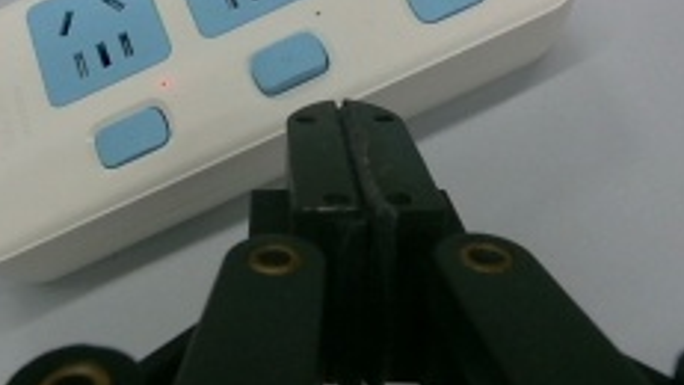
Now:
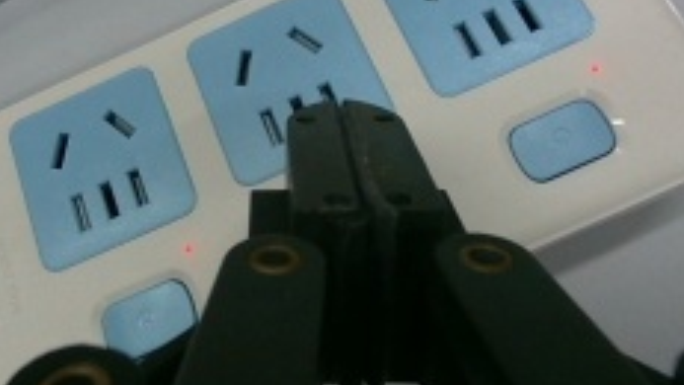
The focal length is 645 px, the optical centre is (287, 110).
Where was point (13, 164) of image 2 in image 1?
[29, 35]
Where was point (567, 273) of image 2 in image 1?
[463, 122]
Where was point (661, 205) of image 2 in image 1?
[539, 70]
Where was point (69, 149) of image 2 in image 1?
[73, 22]
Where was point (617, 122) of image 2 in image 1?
out of view
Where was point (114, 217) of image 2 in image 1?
[106, 66]
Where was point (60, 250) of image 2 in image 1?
[64, 91]
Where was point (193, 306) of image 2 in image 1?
[167, 124]
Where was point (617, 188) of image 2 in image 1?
[486, 24]
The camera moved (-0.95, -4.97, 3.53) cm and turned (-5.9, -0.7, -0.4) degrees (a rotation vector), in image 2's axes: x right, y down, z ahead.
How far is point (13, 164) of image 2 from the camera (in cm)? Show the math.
Same point in image 1: (29, 35)
Lens distortion: small
With the camera's turn undone = (29, 35) rotated by (5.9, 0.7, 0.4) degrees = (34, -35)
Parallax in y = -35 - 164 = -199 px
Pixels from centre = -35 - 110 = -145 px
Depth = (focal length × move down - pixels from centre × move ahead) / parallax = (645 × (-4.97) - (-145) × 3.53) / (-199) = (-3205.65 - (-511.85)) / (-199) = -2693.8 / (-199) = 13.5 cm
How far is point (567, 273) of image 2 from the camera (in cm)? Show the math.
Same point in image 1: (463, 122)
Lens distortion: small
With the camera's turn undone = (463, 122) rotated by (5.9, 0.7, 0.4) degrees = (472, 57)
Parallax in y = 57 - 273 = -216 px
Pixels from centre = 57 - 110 = -53 px
Depth = (focal length × move down - pixels from centre × move ahead) / parallax = (645 × (-4.97) - (-53) × 3.53) / (-216) = (-3205.65 - (-187.09)) / (-216) = -3018.56 / (-216) = 14.0 cm
